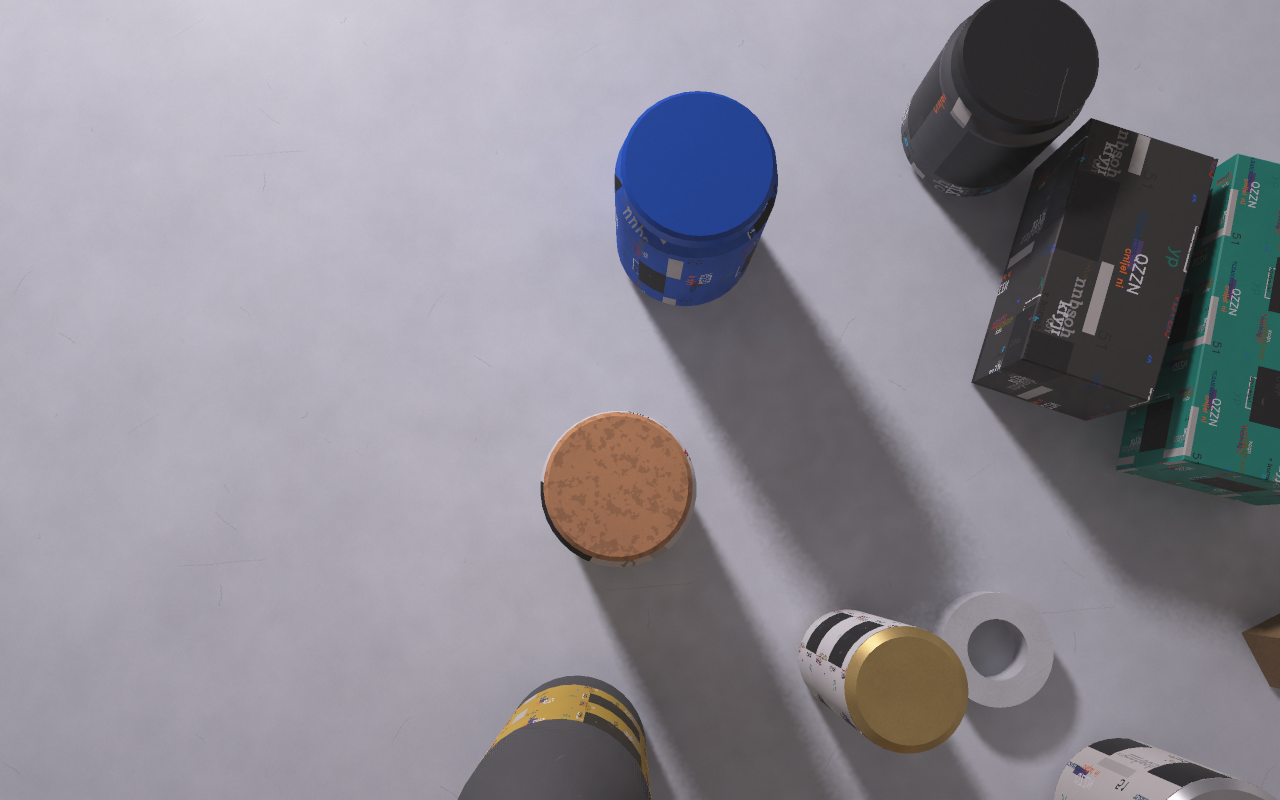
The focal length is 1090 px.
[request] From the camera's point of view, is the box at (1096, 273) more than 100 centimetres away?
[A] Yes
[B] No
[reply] B
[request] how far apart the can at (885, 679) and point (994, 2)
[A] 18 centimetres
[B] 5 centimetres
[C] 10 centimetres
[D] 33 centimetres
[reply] D
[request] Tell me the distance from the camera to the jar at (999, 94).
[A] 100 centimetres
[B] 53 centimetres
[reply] B
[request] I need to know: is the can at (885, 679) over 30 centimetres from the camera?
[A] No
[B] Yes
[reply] B
